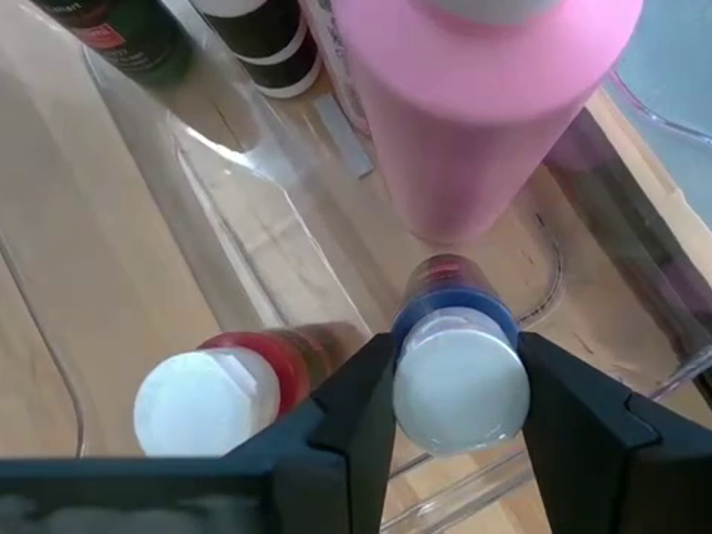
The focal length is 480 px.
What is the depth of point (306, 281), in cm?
20.9
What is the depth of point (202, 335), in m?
0.21
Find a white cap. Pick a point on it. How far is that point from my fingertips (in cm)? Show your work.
Where the fingertips would meet: pixel (461, 349), depth ~ 10.9 cm
White cap: pixel (208, 392), depth ~ 10.4 cm
Ahead = object depth - fingertip depth = 10.4 - 10.9 = -0.5 cm
Right of the fingertips ~ -5.5 cm
Down from the fingertips ~ 0.9 cm
Total distance = sqrt(ahead**2 + right**2 + down**2) = sqrt((-0.5)**2 + (-5.5)**2 + 0.9**2) = 5.6 cm
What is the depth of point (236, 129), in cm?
21.6
